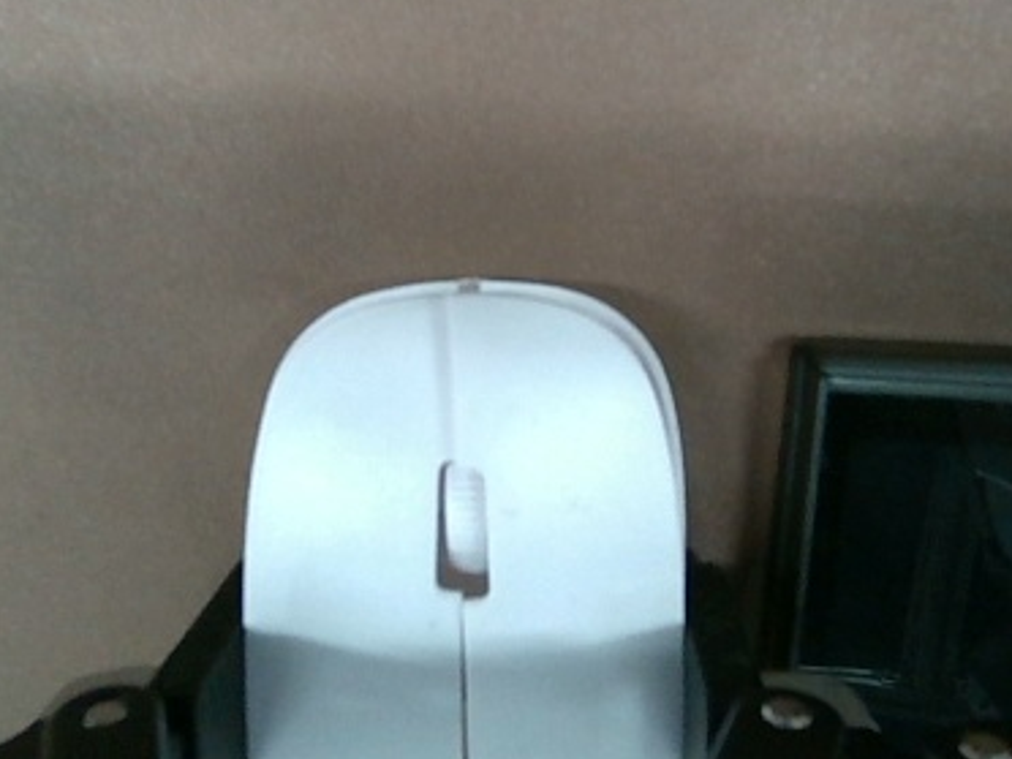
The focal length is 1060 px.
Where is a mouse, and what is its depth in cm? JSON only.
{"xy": [463, 520], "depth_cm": 13.2}
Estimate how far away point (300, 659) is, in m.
0.131
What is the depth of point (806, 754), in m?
0.108
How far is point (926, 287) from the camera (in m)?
0.146
